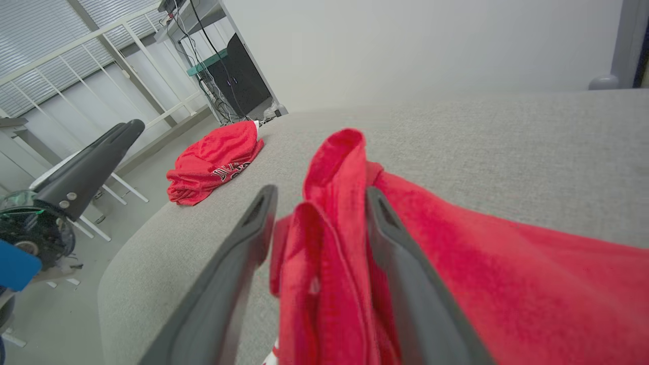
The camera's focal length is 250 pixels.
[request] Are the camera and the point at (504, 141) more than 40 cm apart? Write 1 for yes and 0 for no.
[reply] 0
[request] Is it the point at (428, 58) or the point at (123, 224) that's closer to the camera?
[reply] The point at (428, 58).
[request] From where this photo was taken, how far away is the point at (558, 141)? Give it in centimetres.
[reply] 19.0 cm.
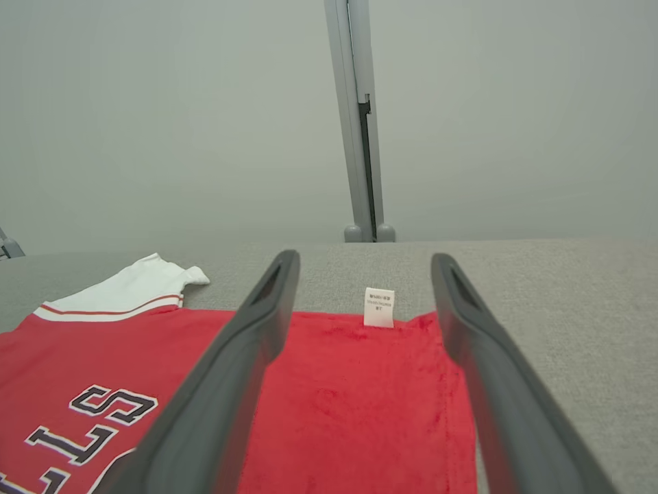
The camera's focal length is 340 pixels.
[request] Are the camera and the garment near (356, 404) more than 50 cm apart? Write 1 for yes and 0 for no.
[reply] 0
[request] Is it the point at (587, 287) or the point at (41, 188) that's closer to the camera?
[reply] The point at (587, 287).
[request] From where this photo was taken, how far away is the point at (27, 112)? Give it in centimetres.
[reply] 75.1 cm.
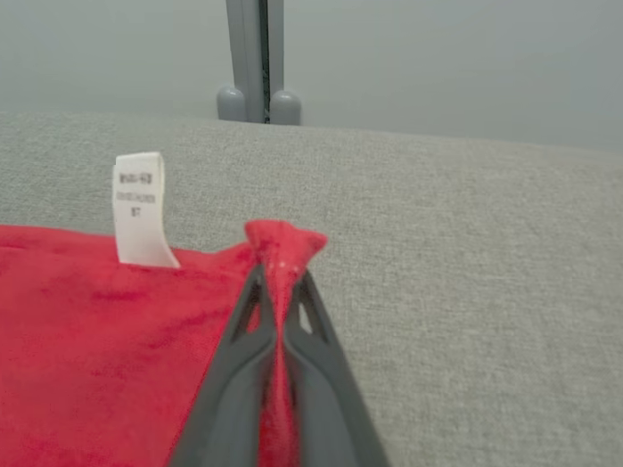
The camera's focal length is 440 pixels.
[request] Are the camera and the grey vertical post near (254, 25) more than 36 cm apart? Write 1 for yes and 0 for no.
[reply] 1
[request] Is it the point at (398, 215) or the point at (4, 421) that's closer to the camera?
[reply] The point at (4, 421).
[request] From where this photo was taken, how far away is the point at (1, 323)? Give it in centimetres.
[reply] 14.9 cm.
